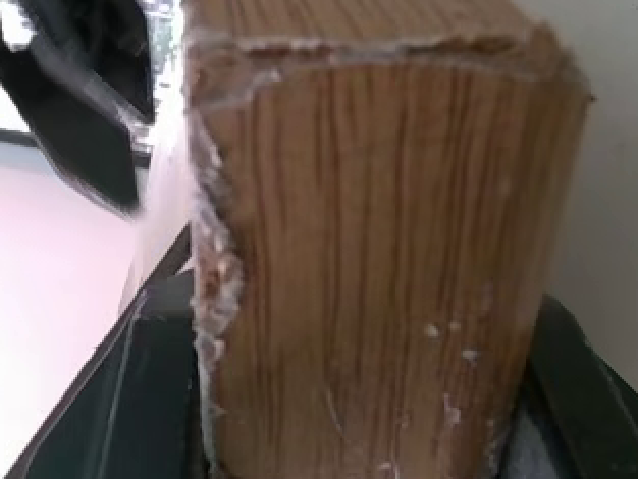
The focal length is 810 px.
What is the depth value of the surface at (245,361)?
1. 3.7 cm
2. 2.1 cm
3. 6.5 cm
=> 3.
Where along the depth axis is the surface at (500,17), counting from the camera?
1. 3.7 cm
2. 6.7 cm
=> 2.
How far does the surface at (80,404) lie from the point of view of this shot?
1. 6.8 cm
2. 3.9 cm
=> 1.
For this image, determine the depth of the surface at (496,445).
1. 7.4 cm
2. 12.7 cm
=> 1.
